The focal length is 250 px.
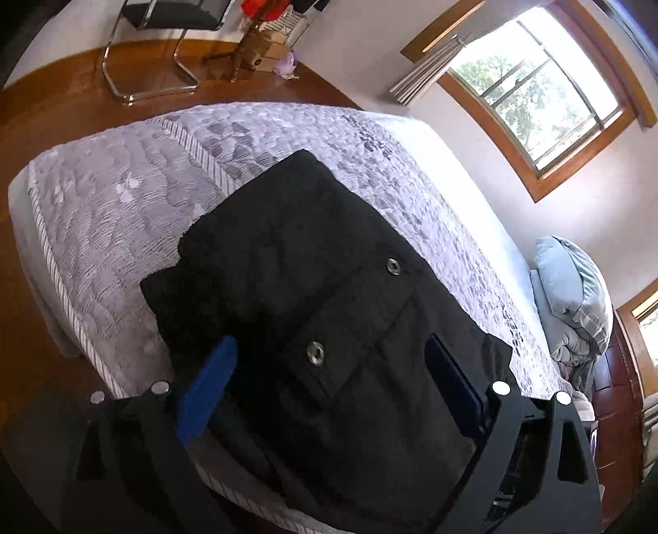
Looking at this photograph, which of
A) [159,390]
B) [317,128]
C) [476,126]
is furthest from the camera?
[476,126]

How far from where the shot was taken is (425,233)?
38.2cm

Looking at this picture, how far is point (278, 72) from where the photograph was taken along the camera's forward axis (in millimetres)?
1679

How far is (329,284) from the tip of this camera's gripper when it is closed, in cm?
2.8

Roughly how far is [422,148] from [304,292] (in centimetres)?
93.2

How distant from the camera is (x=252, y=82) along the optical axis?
4.603 ft

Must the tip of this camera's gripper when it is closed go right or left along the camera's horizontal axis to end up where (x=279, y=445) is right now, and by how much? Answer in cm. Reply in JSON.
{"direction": "left", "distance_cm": 2.6}

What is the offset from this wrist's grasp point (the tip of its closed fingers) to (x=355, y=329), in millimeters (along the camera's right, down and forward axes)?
(14, -4, 0)

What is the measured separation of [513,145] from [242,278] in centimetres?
216.2

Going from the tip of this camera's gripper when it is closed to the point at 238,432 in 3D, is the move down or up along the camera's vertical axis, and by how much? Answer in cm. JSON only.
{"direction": "down", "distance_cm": 4.6}

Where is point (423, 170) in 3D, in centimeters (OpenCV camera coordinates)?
(26.8, -28.9, 64.9)

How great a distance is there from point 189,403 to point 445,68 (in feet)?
6.888

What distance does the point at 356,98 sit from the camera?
175.7 centimetres

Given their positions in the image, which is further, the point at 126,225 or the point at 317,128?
the point at 317,128

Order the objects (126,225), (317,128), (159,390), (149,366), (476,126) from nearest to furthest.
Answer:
(159,390), (149,366), (126,225), (317,128), (476,126)

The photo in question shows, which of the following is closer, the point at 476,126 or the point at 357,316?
the point at 357,316

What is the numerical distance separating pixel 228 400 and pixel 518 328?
75.5 centimetres

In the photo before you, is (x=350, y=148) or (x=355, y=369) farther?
(x=350, y=148)

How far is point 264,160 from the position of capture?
22.4 cm

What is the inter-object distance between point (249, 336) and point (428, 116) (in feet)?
6.807

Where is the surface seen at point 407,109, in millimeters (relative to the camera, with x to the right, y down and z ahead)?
(610, -1267, 1625)

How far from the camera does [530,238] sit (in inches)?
64.02

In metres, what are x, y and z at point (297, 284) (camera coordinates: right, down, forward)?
(-0.016, 0.006, 0.127)

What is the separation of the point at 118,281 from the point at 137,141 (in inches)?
5.34

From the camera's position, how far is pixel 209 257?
10.7 cm

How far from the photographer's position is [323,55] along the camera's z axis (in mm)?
1619

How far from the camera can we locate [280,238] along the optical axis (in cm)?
13.1
